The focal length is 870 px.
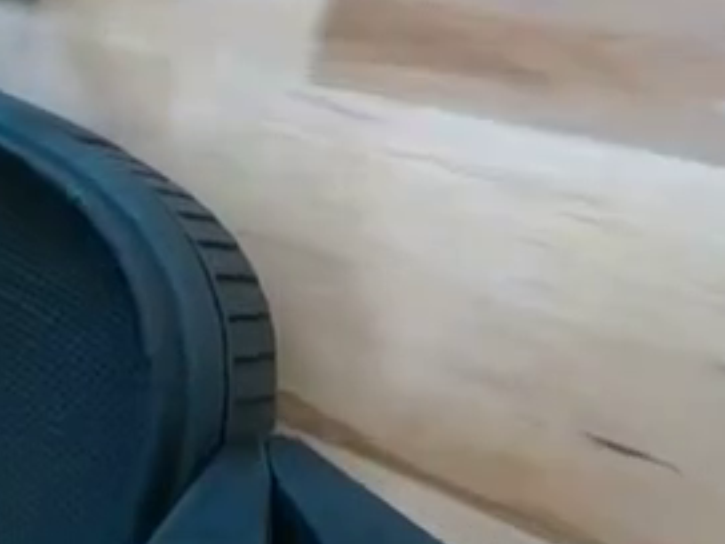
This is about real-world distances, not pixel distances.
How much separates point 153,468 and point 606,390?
2.19 inches

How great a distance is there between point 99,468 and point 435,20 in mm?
75

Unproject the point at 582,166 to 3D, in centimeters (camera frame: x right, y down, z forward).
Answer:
(2.4, -1.2, 10.7)

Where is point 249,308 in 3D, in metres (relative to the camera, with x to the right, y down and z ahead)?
(-0.016, 0.005, 0.119)

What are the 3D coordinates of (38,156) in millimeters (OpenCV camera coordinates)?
(-46, -17, 118)

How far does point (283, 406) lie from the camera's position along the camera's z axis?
0.124 m

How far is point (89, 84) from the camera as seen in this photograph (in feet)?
0.450

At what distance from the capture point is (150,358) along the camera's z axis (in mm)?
110

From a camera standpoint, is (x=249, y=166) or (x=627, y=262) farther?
(x=249, y=166)

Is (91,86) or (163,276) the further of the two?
(91,86)

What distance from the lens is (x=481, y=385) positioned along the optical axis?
0.368 ft

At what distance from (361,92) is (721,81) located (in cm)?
4.1

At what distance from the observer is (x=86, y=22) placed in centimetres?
13.7

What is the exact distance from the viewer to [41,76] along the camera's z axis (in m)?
0.142

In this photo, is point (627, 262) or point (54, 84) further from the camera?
point (54, 84)

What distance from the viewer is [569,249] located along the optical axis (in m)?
0.108

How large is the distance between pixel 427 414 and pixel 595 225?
31 mm

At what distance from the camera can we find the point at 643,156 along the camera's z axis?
104 mm

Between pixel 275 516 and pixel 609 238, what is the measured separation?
0.165 feet

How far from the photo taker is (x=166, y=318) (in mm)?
109

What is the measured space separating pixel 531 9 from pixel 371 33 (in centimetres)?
2.0
